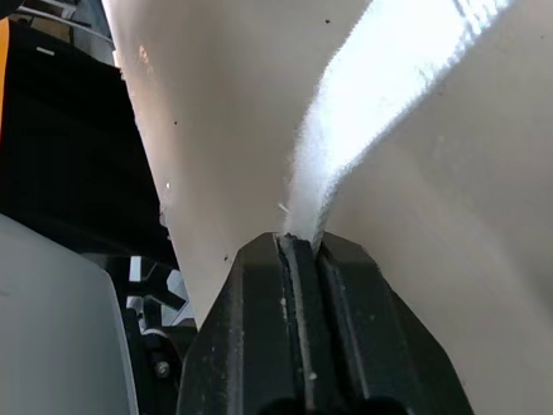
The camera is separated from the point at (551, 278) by 89 millimeters.
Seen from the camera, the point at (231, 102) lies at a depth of 174 millimeters.
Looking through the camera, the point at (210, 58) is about 190 millimeters away.
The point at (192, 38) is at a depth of 203 millimeters.
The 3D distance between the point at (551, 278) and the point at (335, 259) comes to 41 millimeters.
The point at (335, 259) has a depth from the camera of 79 millimeters.
